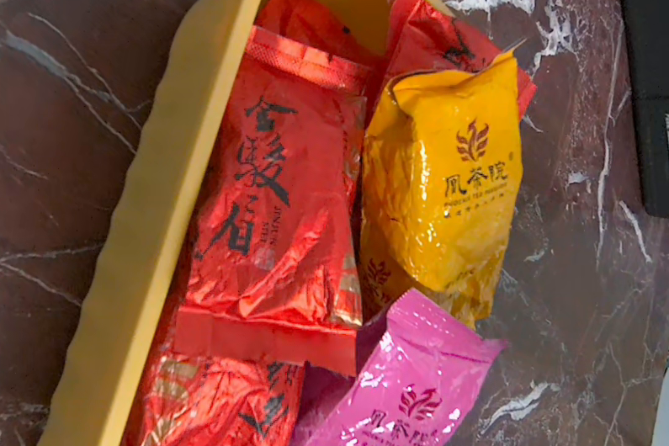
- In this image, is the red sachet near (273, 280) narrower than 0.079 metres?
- yes
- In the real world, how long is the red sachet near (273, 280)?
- 0.097 metres
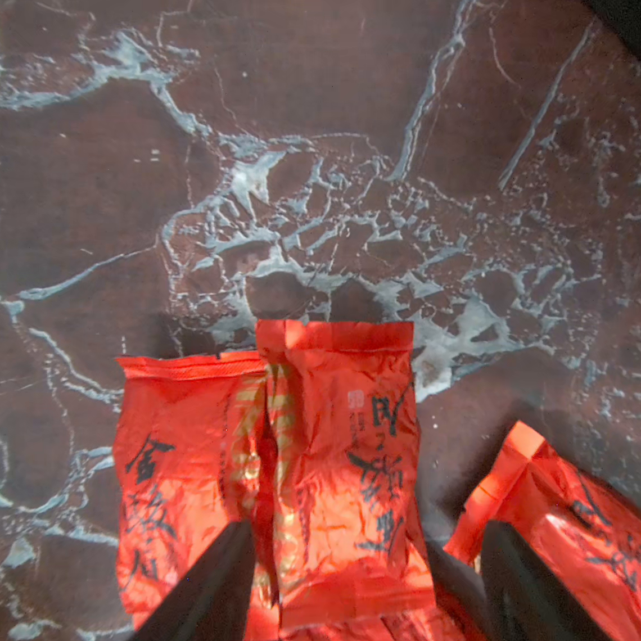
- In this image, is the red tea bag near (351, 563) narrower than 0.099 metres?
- yes
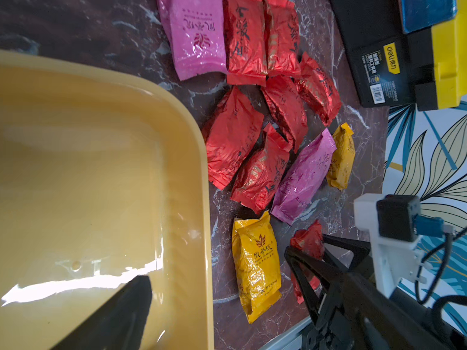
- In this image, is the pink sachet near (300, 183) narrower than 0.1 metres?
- yes
